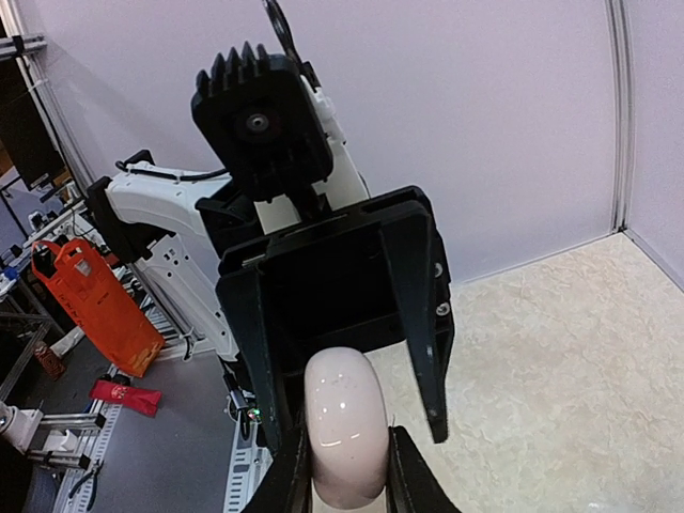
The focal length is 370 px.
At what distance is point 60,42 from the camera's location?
43.0cm

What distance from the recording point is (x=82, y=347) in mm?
2507

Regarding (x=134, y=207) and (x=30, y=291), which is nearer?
(x=134, y=207)

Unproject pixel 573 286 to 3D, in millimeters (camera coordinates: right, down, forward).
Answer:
(418, 58, 573)

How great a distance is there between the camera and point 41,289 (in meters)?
2.57

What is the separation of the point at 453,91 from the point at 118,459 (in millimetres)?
922

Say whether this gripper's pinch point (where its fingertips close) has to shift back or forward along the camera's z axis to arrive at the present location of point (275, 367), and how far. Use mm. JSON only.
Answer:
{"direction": "forward", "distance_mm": 28}

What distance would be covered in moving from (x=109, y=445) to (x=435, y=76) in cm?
94.2

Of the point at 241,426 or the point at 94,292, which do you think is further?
the point at 94,292

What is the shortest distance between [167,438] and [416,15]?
2.772 ft

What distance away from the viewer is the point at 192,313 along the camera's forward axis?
1.527 feet

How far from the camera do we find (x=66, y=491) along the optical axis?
499 mm

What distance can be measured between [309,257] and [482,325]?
0.51m

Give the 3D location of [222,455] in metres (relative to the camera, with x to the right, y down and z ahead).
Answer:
(-0.201, 0.334, 0.521)

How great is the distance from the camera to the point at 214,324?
46.5 cm

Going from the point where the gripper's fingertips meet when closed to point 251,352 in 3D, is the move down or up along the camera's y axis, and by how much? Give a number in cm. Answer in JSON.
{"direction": "up", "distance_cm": 1.8}

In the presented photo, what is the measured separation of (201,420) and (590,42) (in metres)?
0.99

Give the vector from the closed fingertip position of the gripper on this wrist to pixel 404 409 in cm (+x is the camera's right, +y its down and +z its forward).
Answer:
(8.9, 17.8, 41.2)

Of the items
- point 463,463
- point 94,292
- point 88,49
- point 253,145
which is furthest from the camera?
point 94,292

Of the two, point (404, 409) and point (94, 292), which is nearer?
point (404, 409)

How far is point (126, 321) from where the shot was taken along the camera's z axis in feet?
2.35

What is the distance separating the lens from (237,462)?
0.51 metres

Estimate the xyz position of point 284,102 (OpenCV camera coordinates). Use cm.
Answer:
(-1.9, -4.8, 10.8)

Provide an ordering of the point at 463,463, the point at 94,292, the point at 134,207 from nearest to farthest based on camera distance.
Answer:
the point at 134,207 → the point at 463,463 → the point at 94,292

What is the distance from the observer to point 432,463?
0.42 m

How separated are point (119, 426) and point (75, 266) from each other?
357 millimetres

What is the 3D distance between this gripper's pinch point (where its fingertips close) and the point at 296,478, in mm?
28
